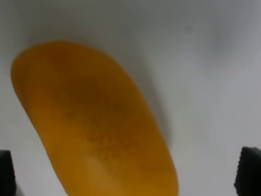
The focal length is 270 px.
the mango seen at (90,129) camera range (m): 0.126
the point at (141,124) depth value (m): 0.139
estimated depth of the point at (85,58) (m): 0.134
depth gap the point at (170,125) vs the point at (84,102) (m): 0.061
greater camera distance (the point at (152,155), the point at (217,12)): point at (217,12)
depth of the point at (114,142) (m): 0.129
